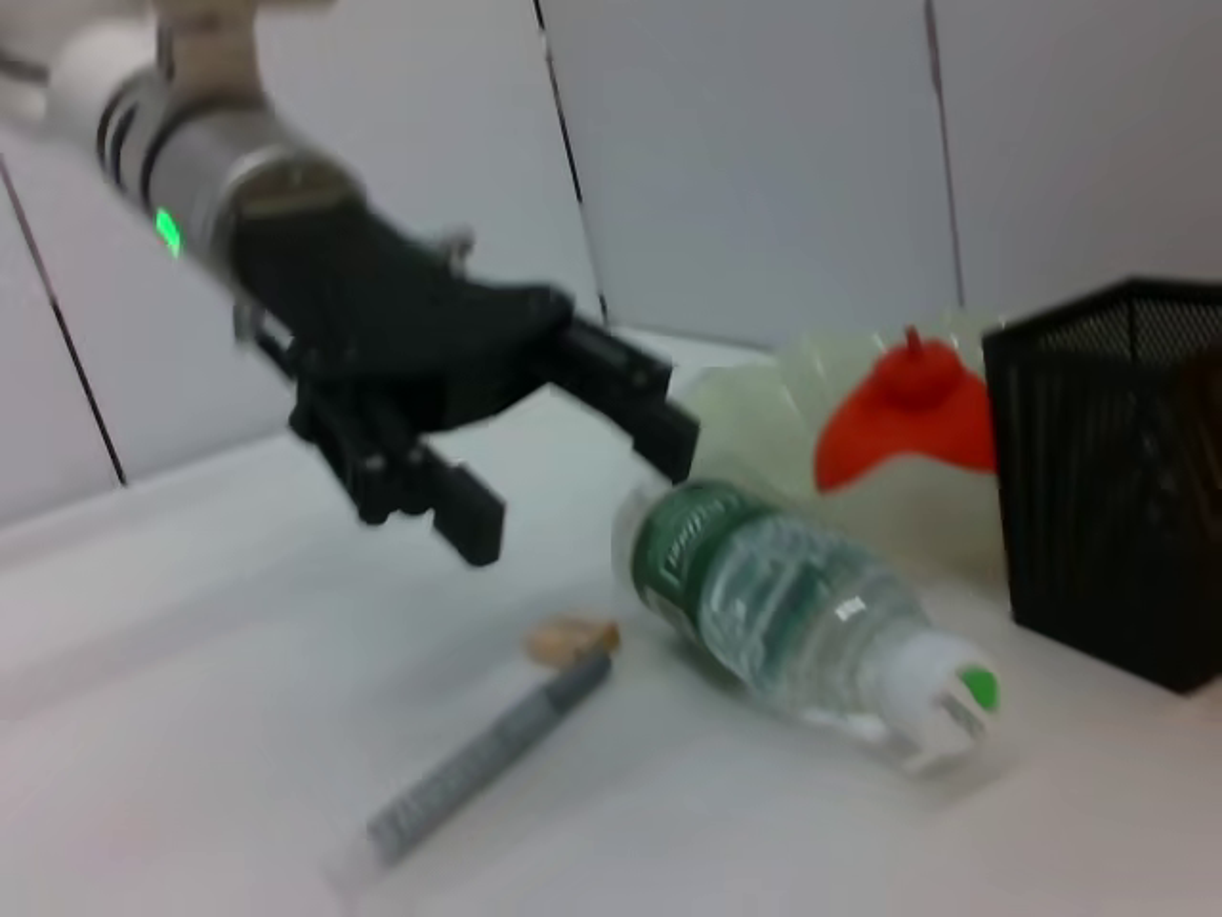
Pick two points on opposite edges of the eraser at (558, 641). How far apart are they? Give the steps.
Actual span ≈ 3.8 cm
Edges: (528, 652), (615, 623)
Span in the image = √((615 - 528)² + (652 - 623)²) = 92 px
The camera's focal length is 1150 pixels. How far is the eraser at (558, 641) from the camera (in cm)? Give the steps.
Depth = focal length × actual span / span in the image = 1150 × 3.8 / 92 = 47.5 cm
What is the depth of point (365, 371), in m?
0.338
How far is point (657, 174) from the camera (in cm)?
86.1
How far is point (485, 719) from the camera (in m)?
0.428
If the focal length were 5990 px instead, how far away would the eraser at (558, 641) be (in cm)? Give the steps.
Depth = focal length × actual span / span in the image = 5990 × 3.8 / 92 = 247.4 cm
